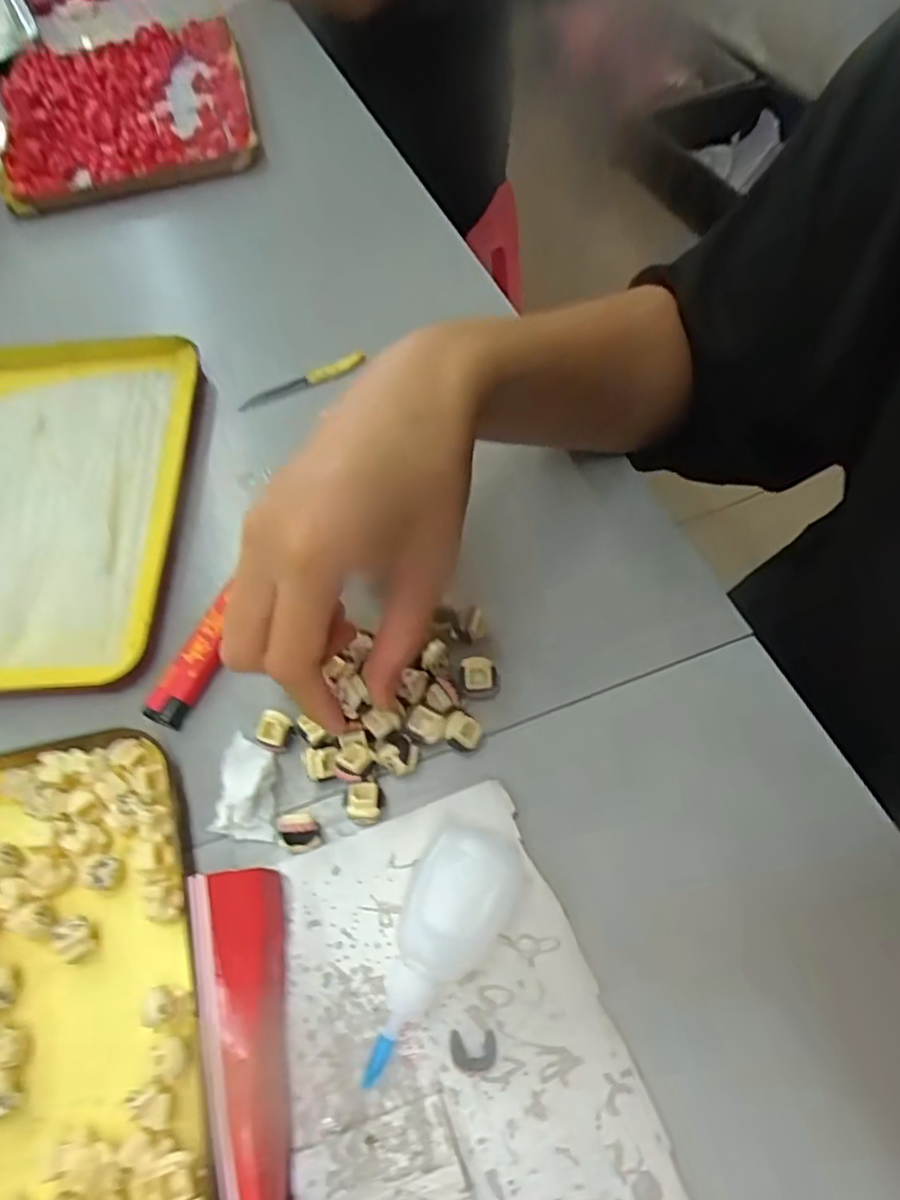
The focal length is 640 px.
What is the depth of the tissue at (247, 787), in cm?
27.0
